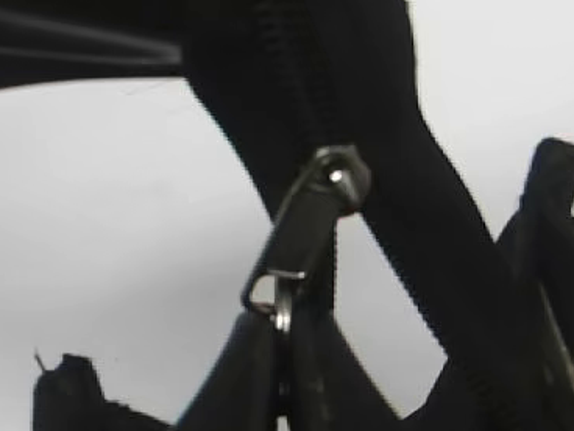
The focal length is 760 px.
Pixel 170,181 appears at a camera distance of 401 mm.
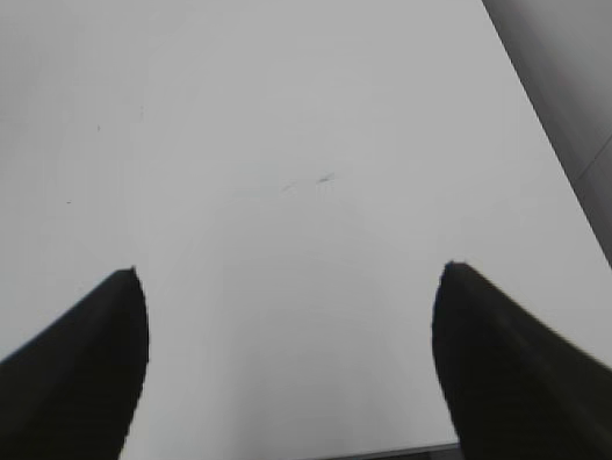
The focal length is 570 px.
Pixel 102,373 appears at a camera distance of 96 mm.
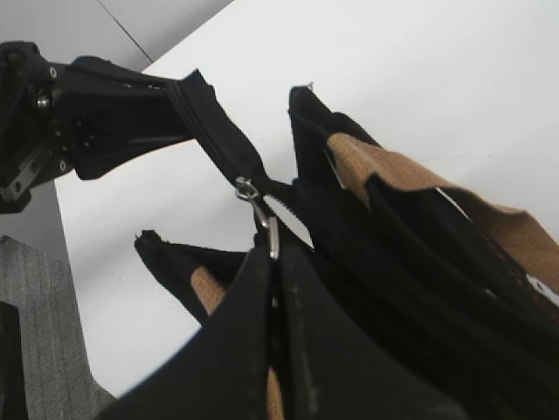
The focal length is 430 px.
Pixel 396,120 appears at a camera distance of 377 mm.
